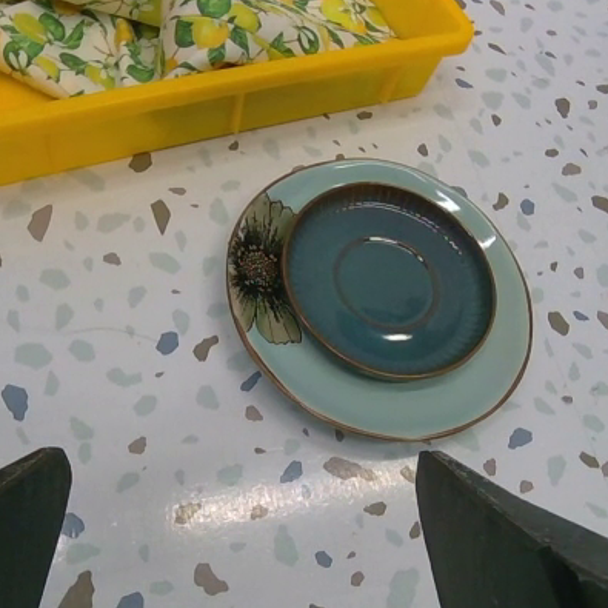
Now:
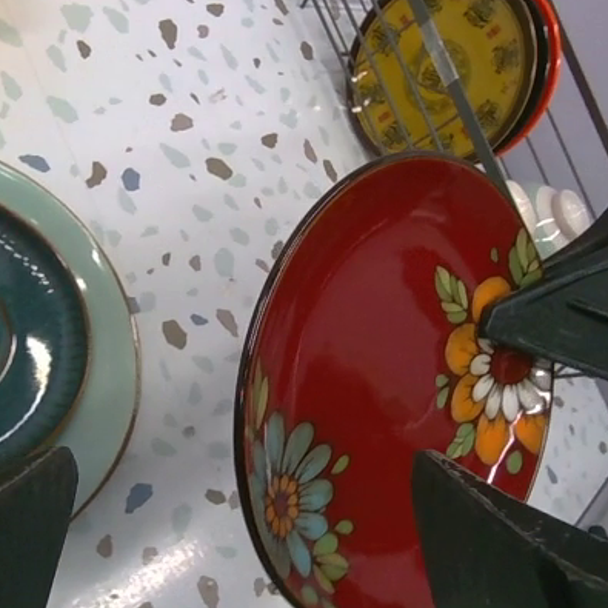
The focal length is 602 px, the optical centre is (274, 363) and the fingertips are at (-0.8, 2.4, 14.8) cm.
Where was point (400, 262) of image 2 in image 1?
out of view
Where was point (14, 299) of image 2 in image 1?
[441, 269]
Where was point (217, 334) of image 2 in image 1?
[597, 330]
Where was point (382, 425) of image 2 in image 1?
out of view
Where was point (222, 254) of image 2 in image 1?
[604, 269]
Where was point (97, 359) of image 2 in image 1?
[498, 318]
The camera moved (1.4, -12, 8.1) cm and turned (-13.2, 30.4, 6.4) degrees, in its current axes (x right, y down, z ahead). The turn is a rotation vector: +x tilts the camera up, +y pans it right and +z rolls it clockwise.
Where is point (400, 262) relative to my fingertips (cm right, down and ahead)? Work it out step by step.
In image 1: out of view, so can't triangulate
Depth by eye ≈ 19.6 cm
Right of the camera = (x − centre x) × depth ÷ focal length = (400 − 274) × 19.6 ÷ 602 = 4.1 cm
Down from the camera = (y − centre y) × depth ÷ focal length = (262 − 363) × 19.6 ÷ 602 = -3.3 cm
From the fingertips = (right, down, depth) − fingertips = (4.1, -3.3, 19.6) − (-0.8, 2.4, 14.8) = (4.9, -5.7, 4.8) cm
Is that point where the fingertips would close? no
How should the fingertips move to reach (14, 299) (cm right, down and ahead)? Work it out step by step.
In image 1: (441, 269)
Lens distortion: small
Without the rotation = (441, 269) rotated by (13.2, -30.4, -6.4) degrees = (92, 115)
Parallax in y = 115 − 299 = -184 px
Pixels from centre = 115 − 363 = -248 px
Depth = (focal length × move down − pixels from centre × move ahead) ÷ parallax = (602 × (-12) − (-248) × 8.1) ÷ (-184) = (-7224 − (-2008.8)) ÷ (-184) = -5215.2 ÷ (-184) = 28.3 cm
Right of the camera = (x − centre x) × depth ÷ focal length = (14 − 274) × 28.3 ÷ 602 = -12.2 cm
Down from the camera = (y − centre y) × depth ÷ focal length = (299 − 363) × 28.3 ÷ 602 = -3.0 cm
From the fingertips = (right, down, depth) − fingertips = (-12.2, -3.0, 28.3) − (-0.8, 2.4, 14.8) = (-11.4, -5.4, 13.5) cm
Is that point where the fingertips would close? no
